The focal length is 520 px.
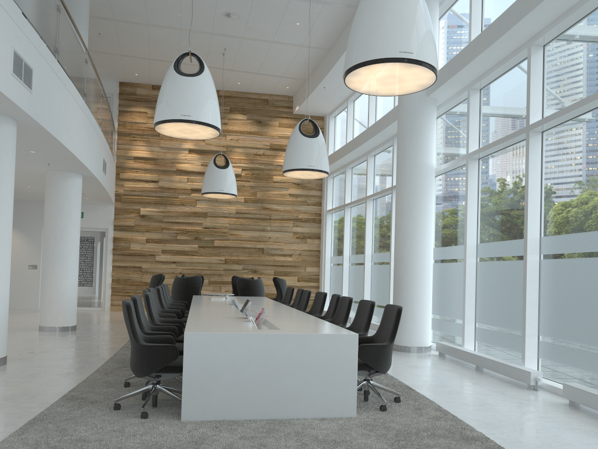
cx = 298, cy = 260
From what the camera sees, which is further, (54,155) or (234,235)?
(234,235)

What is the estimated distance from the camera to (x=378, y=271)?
12212 mm

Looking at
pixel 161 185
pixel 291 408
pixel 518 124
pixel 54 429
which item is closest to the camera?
pixel 54 429

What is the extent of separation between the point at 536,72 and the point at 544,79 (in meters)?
0.13

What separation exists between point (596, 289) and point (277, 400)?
3.58m

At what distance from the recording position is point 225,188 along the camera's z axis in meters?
12.3

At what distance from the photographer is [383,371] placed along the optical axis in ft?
16.1

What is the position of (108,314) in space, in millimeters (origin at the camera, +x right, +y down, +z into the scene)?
(-5101, 1454, 13855)

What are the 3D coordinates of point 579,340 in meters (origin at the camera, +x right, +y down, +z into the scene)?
(3.07, 0.88, 5.67)

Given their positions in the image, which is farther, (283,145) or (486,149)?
(283,145)

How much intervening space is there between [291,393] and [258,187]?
11.8 meters

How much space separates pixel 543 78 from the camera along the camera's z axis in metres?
6.51

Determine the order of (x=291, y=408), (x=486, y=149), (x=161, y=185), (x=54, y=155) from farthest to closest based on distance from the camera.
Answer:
(x=161, y=185) → (x=54, y=155) → (x=486, y=149) → (x=291, y=408)

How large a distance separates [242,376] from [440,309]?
566 centimetres

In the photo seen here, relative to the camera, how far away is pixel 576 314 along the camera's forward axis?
5.75 metres

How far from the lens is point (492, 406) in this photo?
5.14 meters

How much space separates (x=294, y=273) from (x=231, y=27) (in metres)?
7.18

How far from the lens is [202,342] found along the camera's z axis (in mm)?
4304

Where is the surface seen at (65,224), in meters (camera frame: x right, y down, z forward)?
(-4.50, -0.68, 9.96)

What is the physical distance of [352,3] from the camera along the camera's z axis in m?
10.4

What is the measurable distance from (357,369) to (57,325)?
7.40m

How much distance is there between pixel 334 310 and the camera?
725 centimetres

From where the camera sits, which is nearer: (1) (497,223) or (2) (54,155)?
(1) (497,223)
